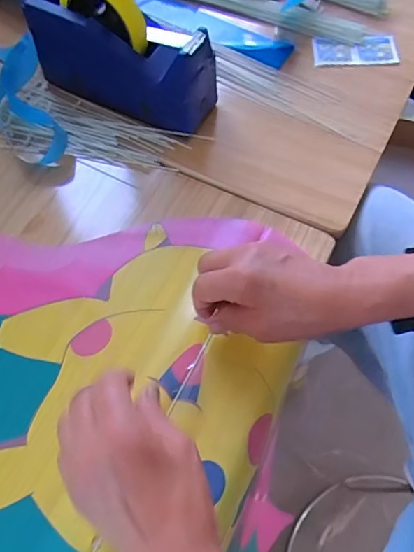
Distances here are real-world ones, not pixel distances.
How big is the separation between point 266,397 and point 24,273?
26.1 centimetres

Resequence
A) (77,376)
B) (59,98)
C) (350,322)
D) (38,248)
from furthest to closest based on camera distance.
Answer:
(59,98)
(38,248)
(77,376)
(350,322)

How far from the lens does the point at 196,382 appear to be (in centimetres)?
39.7

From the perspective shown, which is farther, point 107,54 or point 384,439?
point 384,439

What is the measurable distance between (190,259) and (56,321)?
14.1cm

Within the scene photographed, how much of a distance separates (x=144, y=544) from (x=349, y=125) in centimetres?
46.7

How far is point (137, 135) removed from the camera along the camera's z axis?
0.514 m

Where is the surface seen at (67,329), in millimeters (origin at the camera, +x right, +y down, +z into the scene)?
(-131, 50, 420)

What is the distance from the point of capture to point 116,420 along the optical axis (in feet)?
0.892

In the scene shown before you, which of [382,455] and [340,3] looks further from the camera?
[382,455]

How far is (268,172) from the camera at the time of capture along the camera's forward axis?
1.629ft

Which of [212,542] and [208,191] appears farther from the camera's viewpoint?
[208,191]

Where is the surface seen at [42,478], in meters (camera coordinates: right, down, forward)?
(-0.137, 0.168, 0.364)

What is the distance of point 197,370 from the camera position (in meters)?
0.400

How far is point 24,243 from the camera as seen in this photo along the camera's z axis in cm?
45.9

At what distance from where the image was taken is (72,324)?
42.2 cm

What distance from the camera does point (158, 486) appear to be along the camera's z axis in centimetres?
25.4

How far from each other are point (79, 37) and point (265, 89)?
21.4 centimetres

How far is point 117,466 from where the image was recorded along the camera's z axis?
0.259 m

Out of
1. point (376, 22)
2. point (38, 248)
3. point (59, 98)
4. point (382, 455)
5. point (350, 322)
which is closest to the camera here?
point (350, 322)

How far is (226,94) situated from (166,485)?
444 mm

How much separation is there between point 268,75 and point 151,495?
486 mm

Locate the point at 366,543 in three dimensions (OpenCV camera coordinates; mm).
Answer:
(279, 468, 784)
